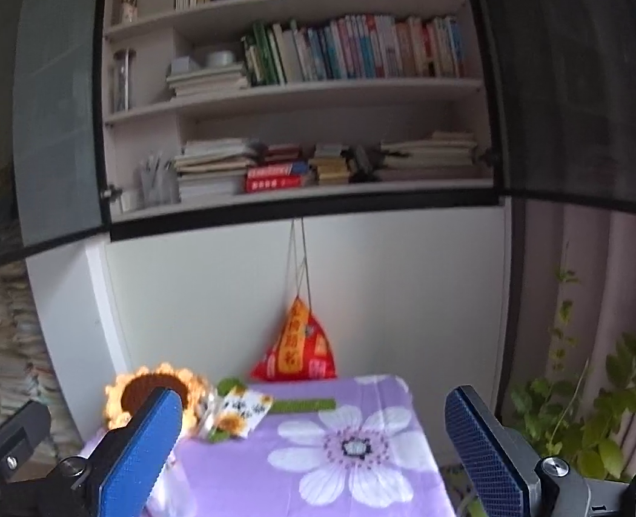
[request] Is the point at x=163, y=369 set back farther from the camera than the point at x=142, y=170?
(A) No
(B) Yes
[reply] A
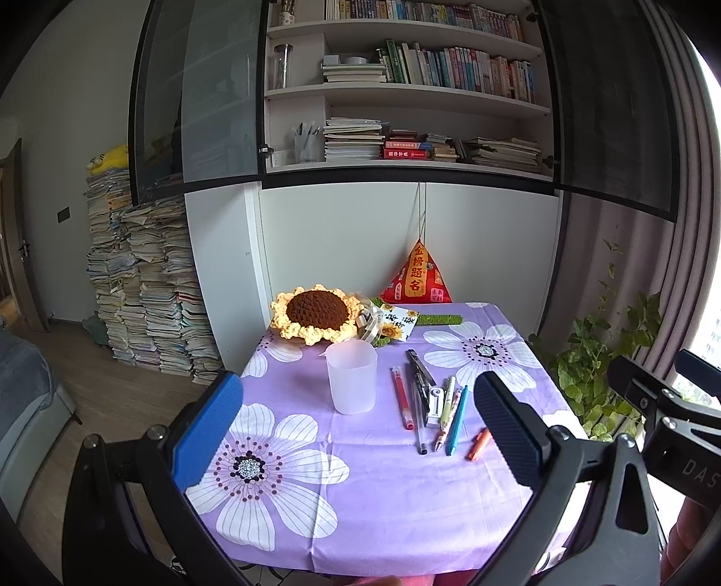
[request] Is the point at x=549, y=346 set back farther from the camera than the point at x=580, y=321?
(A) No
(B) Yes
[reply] B
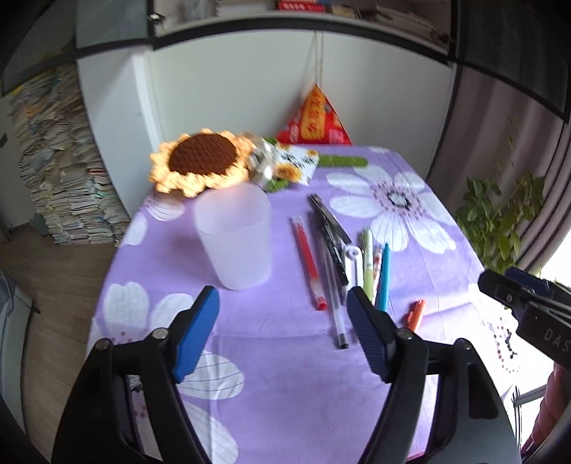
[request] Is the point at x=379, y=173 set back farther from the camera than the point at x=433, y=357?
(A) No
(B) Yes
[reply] B
